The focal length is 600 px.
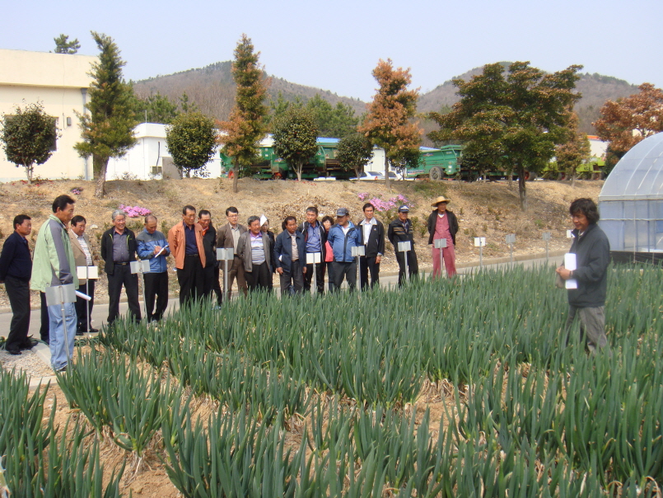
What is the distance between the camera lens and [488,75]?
19719 mm

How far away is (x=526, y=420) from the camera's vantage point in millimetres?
2992

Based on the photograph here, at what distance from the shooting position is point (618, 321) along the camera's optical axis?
208 inches

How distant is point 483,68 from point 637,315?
52.5 feet

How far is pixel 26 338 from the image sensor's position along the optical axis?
250 inches

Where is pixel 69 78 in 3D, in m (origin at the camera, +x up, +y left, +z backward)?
(6.32, 9.73, -22.11)

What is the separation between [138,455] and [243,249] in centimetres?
527

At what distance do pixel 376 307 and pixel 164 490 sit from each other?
3098 millimetres

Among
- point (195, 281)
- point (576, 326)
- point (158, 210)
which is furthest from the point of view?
point (158, 210)

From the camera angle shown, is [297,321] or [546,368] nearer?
[546,368]

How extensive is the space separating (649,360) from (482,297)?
8.56 feet

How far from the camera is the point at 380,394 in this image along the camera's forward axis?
3.69 meters

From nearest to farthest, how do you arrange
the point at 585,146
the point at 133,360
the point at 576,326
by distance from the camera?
the point at 133,360, the point at 576,326, the point at 585,146

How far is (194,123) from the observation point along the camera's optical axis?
17203 mm

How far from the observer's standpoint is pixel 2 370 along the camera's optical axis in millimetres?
3908

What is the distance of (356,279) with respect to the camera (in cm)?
922

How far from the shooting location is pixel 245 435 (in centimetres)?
259

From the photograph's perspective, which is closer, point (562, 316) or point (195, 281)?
point (562, 316)

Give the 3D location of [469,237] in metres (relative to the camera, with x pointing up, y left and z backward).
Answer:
(0.37, -4.21, -18.22)

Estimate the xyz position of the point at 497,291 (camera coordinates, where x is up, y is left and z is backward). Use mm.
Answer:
(-496, -1946, -6961)

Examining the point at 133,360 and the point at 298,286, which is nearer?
the point at 133,360

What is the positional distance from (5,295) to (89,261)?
13.9 feet

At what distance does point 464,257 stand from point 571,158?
1236 centimetres
